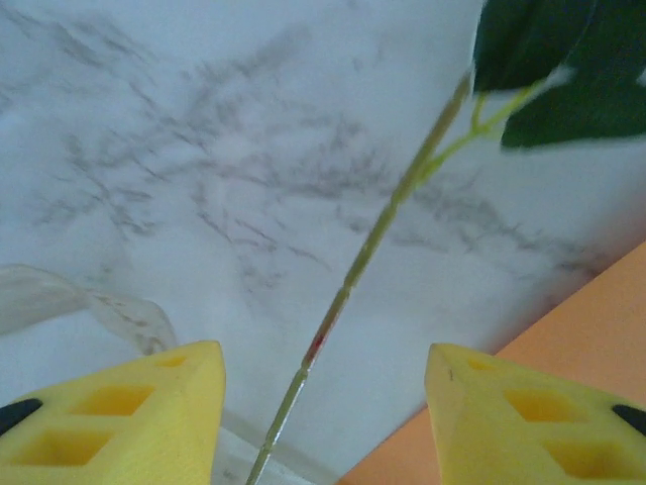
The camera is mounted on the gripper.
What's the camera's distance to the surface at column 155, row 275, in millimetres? 119
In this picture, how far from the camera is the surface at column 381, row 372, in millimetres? 115
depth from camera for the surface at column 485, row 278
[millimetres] 111
